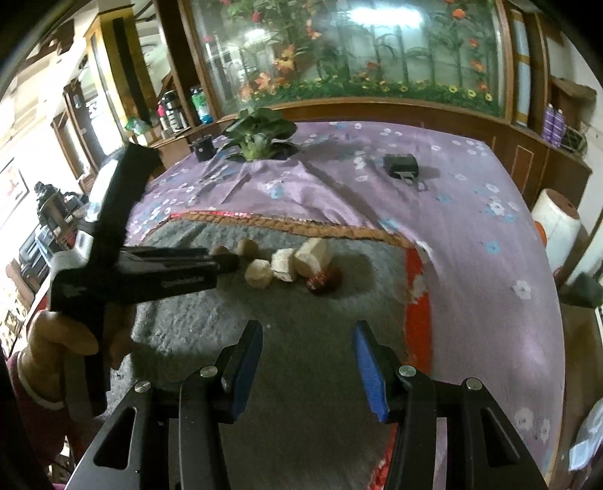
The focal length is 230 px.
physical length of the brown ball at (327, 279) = 1 inch
